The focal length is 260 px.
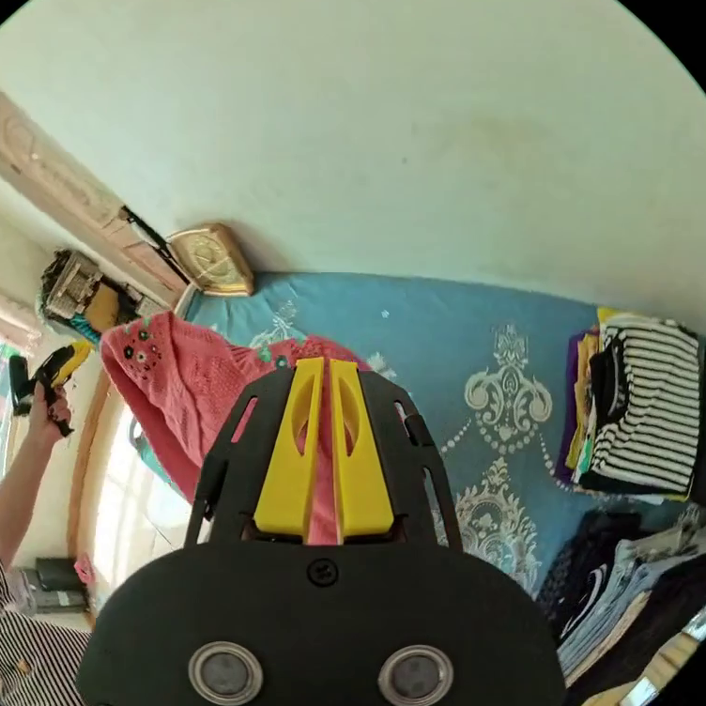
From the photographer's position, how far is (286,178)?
0.612 metres

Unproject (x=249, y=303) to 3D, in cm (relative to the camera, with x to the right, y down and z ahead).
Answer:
(-40.6, -19.9, 97.7)

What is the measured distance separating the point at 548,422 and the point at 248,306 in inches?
41.24

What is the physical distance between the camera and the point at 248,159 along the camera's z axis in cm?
56.1

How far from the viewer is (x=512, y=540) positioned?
1.441ft

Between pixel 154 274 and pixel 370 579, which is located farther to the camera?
pixel 154 274

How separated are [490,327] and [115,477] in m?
2.969

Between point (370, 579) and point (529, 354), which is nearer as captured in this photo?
point (370, 579)

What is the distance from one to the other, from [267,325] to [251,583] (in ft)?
2.997

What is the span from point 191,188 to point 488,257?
3.098ft

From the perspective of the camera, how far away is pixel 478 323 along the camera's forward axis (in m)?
0.679

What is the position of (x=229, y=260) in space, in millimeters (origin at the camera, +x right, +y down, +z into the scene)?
(-463, -360, 901)

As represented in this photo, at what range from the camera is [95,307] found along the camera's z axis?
1.570m

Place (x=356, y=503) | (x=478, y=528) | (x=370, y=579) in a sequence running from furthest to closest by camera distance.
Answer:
1. (x=478, y=528)
2. (x=356, y=503)
3. (x=370, y=579)

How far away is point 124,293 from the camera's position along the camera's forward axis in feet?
6.098

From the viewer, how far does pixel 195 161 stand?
0.572 meters

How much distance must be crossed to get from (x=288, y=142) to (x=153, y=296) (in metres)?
2.192

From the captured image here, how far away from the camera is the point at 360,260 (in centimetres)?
84.7

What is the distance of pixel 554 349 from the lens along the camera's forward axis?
58.7 centimetres

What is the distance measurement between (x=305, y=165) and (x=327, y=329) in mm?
469

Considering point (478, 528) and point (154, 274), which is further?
point (154, 274)

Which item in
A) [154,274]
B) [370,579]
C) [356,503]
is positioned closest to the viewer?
[370,579]

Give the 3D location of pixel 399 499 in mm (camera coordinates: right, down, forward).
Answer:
(13, 39, 64)
